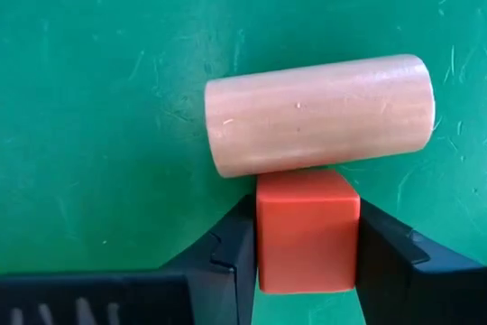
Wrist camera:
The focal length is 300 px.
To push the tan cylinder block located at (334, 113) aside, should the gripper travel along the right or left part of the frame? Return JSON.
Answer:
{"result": "right"}
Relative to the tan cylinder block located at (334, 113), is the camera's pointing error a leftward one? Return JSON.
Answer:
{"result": "yes"}
